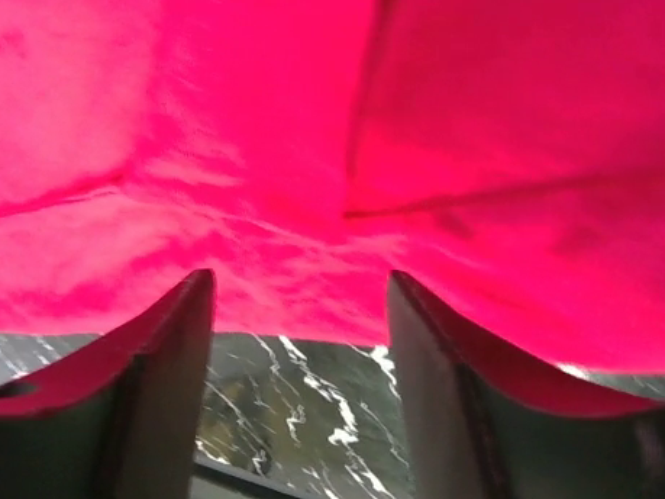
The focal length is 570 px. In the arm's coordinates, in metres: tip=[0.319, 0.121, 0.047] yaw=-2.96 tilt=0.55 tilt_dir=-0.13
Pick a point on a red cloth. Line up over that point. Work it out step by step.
Red cloth: at (307, 73)
Where the gripper would land: (353, 210)
Offset right in the image ≈ -0.016 m
Offset up in the image ≈ 0.042 m
Image right, in the arm's axes = (cos(yaw), sin(yaw)) = (cos(-2.96), sin(-2.96)) = (-0.984, -0.181)
Image up, in the arm's axes = (-sin(yaw), cos(yaw)) = (0.181, -0.984)
Move = offset right × image right + offset up × image up = -0.016 × (-0.984, -0.181) + 0.042 × (0.181, -0.984) = (0.023, -0.038) m
Target = tip + move = (0.319, 0.121) + (0.023, -0.038) = (0.342, 0.083) m
Length of the move = √(0.023² + (-0.038)²) = 0.044 m
Lined up already (within 0.02 m)? 0.044 ≥ 0.02, so no
